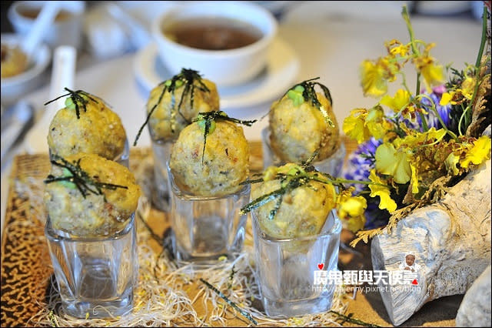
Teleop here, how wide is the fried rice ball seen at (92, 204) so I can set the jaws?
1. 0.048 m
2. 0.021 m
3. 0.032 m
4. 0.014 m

1

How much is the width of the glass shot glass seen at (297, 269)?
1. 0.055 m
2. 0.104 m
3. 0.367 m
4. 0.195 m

1

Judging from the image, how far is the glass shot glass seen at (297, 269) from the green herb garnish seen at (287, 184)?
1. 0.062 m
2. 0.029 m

1

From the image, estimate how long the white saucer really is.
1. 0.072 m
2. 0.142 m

2

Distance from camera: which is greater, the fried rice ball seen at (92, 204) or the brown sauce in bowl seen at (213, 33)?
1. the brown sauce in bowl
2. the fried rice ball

1

